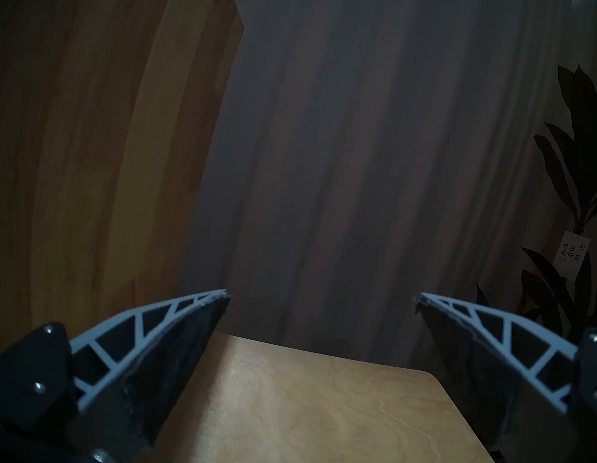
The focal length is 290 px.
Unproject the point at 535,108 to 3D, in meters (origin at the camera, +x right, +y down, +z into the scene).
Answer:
(0.837, -0.432, 0.838)

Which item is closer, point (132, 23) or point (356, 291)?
point (132, 23)

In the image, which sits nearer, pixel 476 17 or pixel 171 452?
pixel 171 452

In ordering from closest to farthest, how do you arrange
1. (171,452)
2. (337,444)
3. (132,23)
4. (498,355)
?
(498,355) → (132,23) → (171,452) → (337,444)

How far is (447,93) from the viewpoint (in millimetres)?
839

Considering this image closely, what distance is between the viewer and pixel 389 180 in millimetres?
900

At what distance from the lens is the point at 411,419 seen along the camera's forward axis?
0.323 m

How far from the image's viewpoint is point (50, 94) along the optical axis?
0.101 m

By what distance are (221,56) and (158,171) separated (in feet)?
0.514

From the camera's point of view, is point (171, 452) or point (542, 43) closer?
point (171, 452)

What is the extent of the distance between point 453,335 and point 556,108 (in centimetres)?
127.4

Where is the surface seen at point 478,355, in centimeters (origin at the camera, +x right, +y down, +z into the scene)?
(4.6, 3.3, 6.8)

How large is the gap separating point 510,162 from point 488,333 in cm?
108.8

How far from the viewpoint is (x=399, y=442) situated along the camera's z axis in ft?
0.938

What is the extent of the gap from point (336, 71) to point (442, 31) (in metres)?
0.391

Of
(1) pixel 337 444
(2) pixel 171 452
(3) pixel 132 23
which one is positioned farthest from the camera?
(1) pixel 337 444

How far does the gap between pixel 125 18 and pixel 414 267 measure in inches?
38.53

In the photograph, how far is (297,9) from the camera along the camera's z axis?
31.91 inches

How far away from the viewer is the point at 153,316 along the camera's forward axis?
8.4cm

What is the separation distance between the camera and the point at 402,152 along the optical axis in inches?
34.78

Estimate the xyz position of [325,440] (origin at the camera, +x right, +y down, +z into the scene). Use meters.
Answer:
(0.025, 0.211, 0.275)

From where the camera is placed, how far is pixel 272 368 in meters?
0.366

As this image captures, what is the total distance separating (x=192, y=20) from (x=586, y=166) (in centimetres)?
95.0
